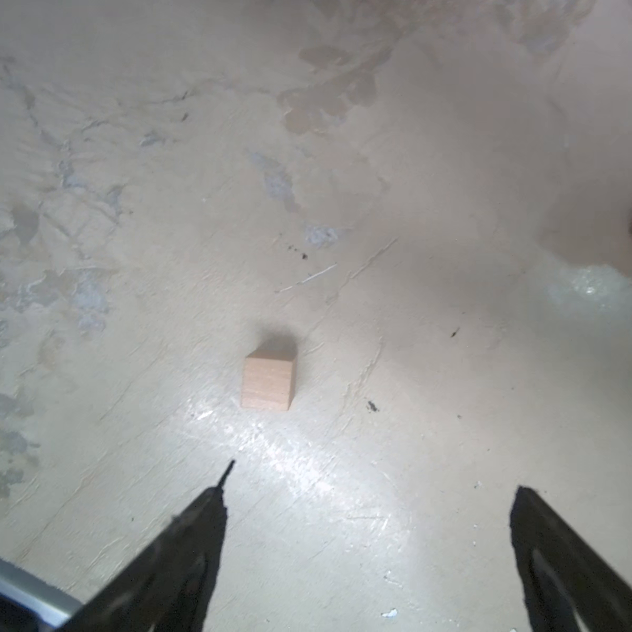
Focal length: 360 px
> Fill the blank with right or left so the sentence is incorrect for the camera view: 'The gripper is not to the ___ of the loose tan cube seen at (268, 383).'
right
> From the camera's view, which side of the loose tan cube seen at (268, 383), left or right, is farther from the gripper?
left
